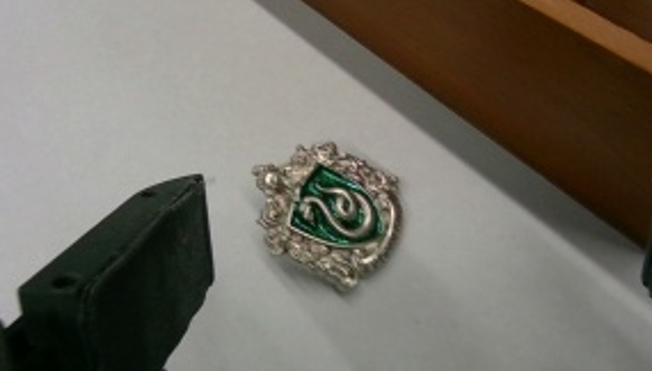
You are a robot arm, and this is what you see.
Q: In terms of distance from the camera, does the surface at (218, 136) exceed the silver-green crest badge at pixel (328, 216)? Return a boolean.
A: True
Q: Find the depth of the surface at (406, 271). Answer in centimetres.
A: 12.3 centimetres
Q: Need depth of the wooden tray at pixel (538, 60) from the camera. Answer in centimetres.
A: 10.0 centimetres
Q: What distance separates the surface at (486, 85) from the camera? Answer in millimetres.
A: 122 millimetres
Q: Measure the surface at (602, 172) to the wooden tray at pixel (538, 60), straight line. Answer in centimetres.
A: 3.1 centimetres
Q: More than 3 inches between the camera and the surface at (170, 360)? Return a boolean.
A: True
